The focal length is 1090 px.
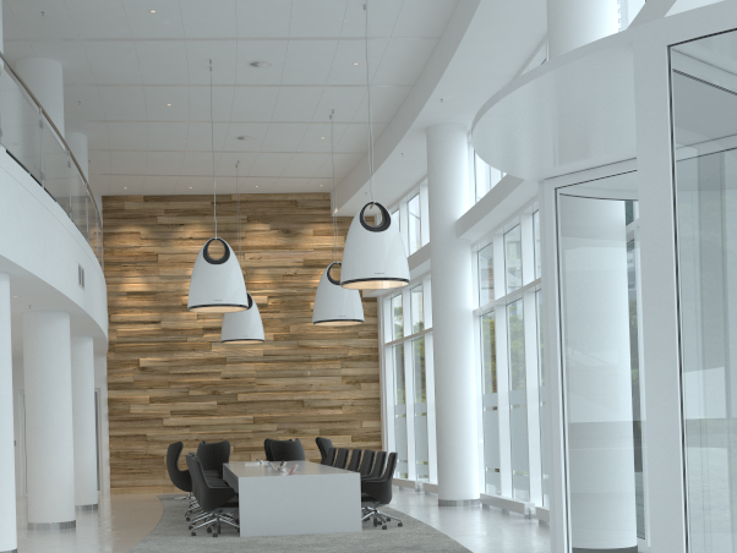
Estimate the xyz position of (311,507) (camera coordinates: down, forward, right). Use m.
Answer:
(2.81, 13.05, -0.69)

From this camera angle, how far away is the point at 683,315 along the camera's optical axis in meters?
5.21

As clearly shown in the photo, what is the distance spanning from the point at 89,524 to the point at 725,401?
40.7 feet

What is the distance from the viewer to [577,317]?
815 cm

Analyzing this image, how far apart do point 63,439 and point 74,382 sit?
3.86 meters

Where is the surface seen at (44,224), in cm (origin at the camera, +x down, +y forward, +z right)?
(-60, 1261, -375)

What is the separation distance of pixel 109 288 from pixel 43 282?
39.1 feet

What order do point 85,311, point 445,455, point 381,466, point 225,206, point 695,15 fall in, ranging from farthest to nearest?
1. point 225,206
2. point 445,455
3. point 85,311
4. point 381,466
5. point 695,15

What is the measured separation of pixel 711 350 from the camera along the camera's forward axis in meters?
5.11

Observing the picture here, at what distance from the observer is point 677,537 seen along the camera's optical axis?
5.08m

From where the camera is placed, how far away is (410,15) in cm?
1486

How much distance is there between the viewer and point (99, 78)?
55.0ft

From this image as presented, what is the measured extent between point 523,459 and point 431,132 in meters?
5.57

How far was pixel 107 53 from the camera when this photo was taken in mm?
15692

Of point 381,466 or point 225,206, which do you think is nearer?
point 381,466

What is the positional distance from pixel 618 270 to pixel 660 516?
3.06 m

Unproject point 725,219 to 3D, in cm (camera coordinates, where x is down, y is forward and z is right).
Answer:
(-25, 514, 164)

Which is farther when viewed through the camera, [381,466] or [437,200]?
[437,200]

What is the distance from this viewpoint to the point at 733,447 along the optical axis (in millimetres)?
4993

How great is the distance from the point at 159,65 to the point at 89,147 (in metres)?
4.78

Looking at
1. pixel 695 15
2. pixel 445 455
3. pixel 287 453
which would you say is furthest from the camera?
pixel 287 453

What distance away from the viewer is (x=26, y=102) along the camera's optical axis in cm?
1224
